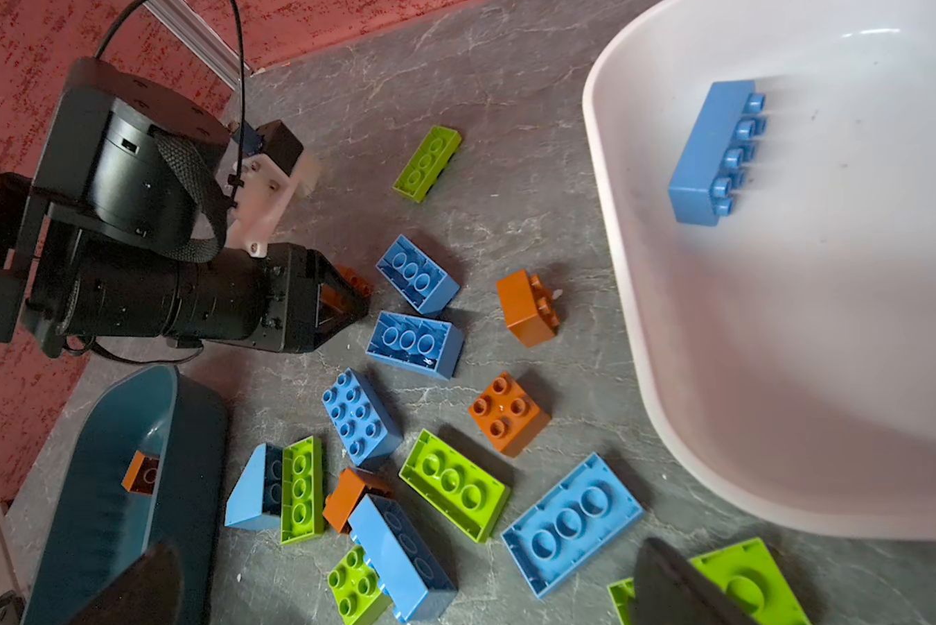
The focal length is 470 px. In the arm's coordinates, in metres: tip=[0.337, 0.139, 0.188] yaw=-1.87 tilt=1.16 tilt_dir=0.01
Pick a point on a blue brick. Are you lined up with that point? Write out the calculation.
Blue brick: pixel (589, 508)
Where the gripper would land if lowered vertically: (611, 607)
Error right in the picture ≈ 0.002 m
Error up in the picture ≈ 0.038 m
Picture right, in the arm's axes = (cos(yaw), sin(yaw)) = (cos(-1.87), sin(-1.87)) = (-0.295, -0.956)
Picture up, in the arm's axes = (-sin(yaw), cos(yaw)) = (0.956, -0.295)
Move = error right × picture right + error up × picture up = 0.002 × (-0.295, -0.956) + 0.038 × (0.956, -0.295) = (0.036, -0.013) m
Goal = tip + move = (0.337, 0.139) + (0.036, -0.013) = (0.373, 0.126) m
Distance to move = √(0.036² + (-0.013)²) = 0.038 m
Lined up (within 0.02 m)? 0.038 ≥ 0.02, so no
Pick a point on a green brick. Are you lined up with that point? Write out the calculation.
Green brick: pixel (455, 485)
Where the gripper would land if lowered vertically: (611, 607)
Error right in the picture ≈ -0.071 m
Error up in the picture ≈ 0.060 m
Picture right, in the arm's axes = (cos(yaw), sin(yaw)) = (cos(-1.87), sin(-1.87)) = (-0.295, -0.956)
Picture up, in the arm's axes = (-sin(yaw), cos(yaw)) = (0.956, -0.295)
Move = error right × picture right + error up × picture up = -0.071 × (-0.295, -0.956) + 0.060 × (0.956, -0.295) = (0.078, 0.050) m
Goal = tip + move = (0.337, 0.139) + (0.078, 0.050) = (0.415, 0.189) m
Distance to move = √(0.078² + 0.050²) = 0.093 m
Lined up (within 0.02 m)? 0.093 ≥ 0.02, so no
